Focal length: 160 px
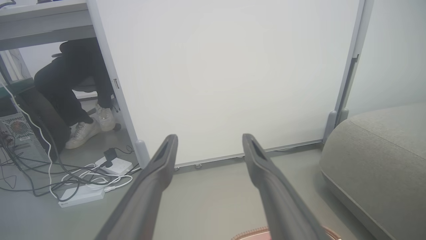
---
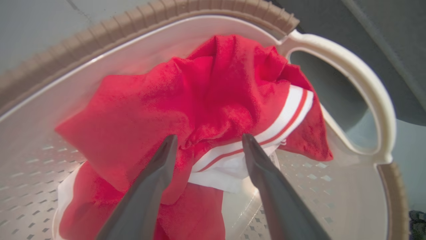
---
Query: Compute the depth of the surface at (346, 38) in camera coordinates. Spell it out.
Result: twenty centimetres
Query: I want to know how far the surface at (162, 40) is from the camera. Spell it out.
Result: twelve centimetres
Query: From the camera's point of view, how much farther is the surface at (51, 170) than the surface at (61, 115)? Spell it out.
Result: four centimetres
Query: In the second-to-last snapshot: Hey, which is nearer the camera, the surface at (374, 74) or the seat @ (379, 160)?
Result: the seat @ (379, 160)
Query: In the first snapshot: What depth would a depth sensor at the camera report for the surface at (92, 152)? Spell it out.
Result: one hundred ten centimetres
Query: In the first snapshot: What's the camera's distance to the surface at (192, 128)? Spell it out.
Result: seventy-two centimetres
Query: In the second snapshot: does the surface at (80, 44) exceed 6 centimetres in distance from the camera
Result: yes
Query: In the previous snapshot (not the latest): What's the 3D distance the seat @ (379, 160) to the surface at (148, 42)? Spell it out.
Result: seventy-seven centimetres
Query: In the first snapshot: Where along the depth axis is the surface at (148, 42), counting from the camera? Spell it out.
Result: fifty-four centimetres
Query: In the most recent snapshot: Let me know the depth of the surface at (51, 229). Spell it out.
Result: sixteen centimetres
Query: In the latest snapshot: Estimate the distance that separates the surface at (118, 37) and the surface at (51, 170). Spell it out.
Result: fifteen centimetres
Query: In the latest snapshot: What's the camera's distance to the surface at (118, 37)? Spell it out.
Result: ten centimetres
